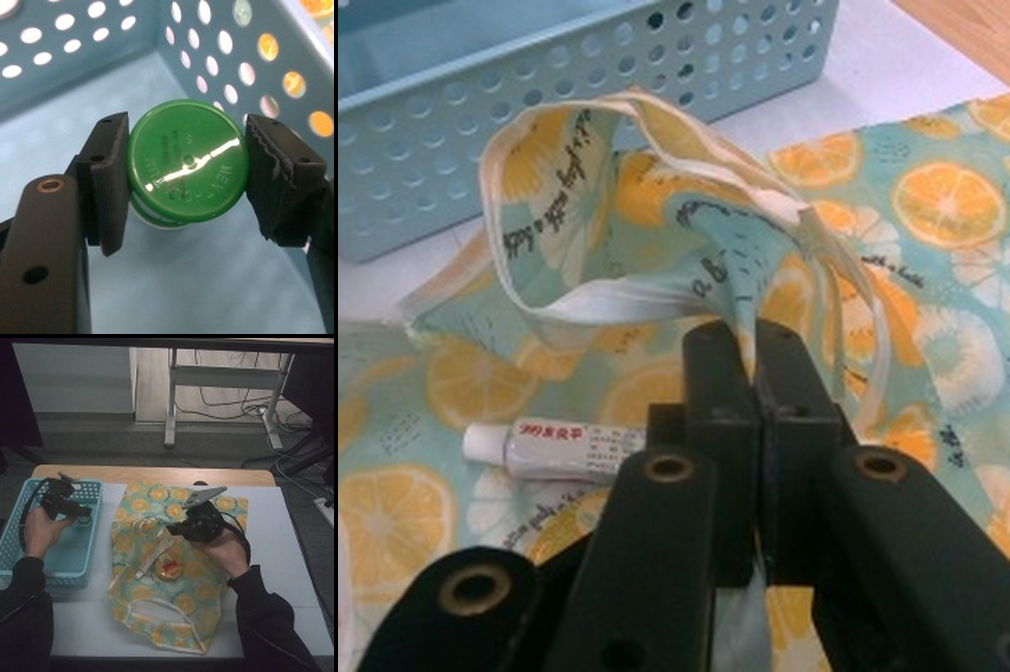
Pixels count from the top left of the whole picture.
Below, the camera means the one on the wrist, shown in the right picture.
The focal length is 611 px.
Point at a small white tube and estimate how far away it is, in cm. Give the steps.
Location: (548, 449)
Opposite edges: (550, 480), (555, 421)
Size in pixels = sqrt((555 - 550)^2 + (480 - 421)^2) = 59 px
Real size: about 2.0 cm
Depth = focal length * real size / size in pixels = 611 * 2.0 / 59 = 20.7 cm
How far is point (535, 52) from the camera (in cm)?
24.0
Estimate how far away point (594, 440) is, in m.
0.209
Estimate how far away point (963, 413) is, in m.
0.228
